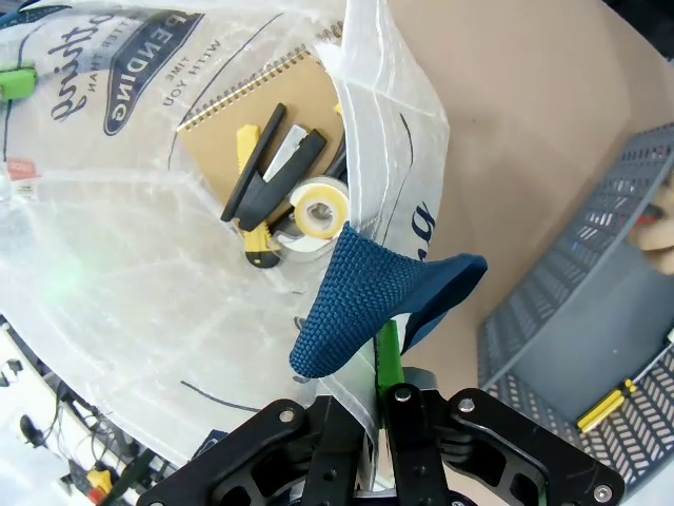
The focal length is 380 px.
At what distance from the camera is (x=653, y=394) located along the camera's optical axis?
298 millimetres

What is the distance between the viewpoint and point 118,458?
27.59 inches

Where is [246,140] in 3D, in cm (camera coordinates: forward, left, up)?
(33.1, 8.3, 10.9)

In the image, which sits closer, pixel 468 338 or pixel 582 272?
pixel 582 272

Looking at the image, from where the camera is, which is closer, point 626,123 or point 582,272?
point 582,272

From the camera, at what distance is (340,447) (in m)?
0.086

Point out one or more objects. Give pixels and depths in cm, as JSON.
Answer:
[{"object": "brown spiral notebook", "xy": [248, 116], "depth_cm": 34.3}, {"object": "tape roll", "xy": [319, 206], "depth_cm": 34.4}]

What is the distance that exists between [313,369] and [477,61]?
332 millimetres

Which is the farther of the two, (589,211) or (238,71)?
(238,71)

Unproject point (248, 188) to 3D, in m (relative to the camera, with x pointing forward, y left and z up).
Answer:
(0.331, 0.081, 0.064)

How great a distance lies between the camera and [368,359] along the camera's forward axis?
116mm

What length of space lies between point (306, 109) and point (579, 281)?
0.268 m

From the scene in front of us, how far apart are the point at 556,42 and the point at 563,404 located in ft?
1.247

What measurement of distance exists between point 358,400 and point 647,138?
34.1cm

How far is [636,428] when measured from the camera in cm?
28.6

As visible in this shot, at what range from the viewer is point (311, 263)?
1.258 feet

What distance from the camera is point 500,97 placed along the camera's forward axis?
0.311 m

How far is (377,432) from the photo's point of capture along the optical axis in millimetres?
101
